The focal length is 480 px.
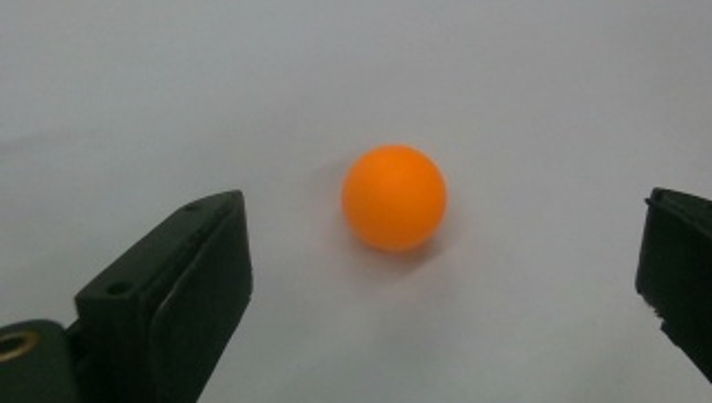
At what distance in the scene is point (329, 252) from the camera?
0.19m

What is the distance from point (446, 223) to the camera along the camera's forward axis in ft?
0.67

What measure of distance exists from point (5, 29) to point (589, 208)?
28.3cm

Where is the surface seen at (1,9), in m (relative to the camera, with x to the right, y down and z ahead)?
(-0.167, -0.091, 0.237)

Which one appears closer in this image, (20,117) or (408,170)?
(408,170)

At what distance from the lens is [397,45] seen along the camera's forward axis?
259mm

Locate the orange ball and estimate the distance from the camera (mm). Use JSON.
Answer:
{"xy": [393, 199], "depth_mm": 168}

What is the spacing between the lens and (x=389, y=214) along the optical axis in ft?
0.55

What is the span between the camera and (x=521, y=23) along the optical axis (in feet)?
0.94

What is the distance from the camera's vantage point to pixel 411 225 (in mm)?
171

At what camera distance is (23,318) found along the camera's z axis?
0.545ft

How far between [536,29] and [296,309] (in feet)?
0.73

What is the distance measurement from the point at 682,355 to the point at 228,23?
0.854 feet

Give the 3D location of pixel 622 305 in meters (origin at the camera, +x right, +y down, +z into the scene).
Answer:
(0.111, 0.043, 0.191)

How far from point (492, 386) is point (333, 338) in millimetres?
59

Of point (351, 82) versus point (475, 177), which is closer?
point (475, 177)

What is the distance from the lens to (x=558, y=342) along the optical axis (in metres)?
0.18
